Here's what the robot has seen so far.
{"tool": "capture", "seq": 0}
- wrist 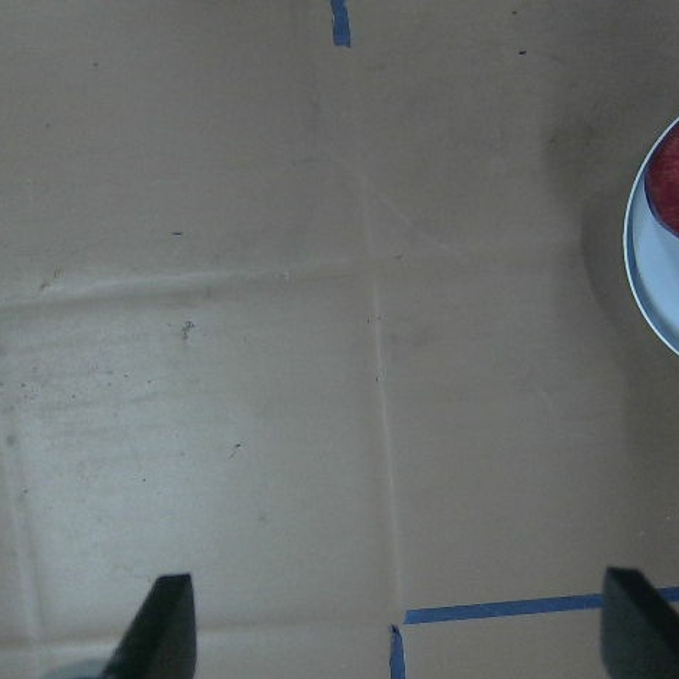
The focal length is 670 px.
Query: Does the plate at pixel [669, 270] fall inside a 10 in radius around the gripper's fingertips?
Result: nope
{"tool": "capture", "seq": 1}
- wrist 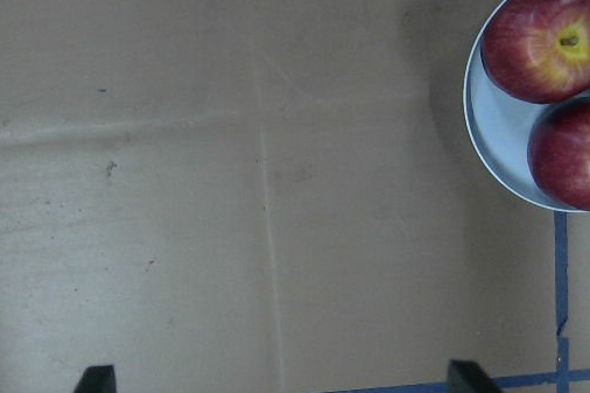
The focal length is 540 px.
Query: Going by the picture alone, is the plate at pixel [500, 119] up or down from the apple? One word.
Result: down
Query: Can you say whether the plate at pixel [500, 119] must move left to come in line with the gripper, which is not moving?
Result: yep
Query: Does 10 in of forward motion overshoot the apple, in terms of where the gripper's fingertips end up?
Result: yep
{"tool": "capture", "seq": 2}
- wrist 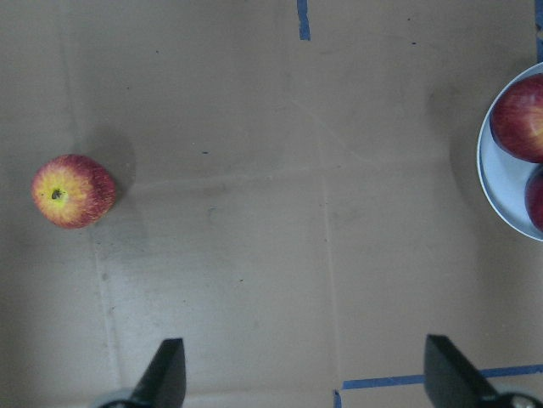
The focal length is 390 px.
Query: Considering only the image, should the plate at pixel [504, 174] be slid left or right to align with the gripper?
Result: left
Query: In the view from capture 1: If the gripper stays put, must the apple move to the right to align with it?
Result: nope
